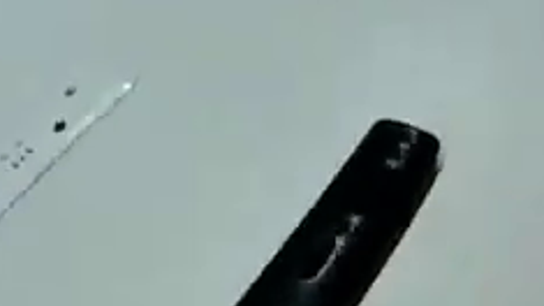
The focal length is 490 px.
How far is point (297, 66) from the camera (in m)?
0.305
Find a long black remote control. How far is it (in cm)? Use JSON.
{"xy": [299, 304], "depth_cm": 19.1}
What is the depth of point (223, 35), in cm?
34.1
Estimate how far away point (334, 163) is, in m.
0.250
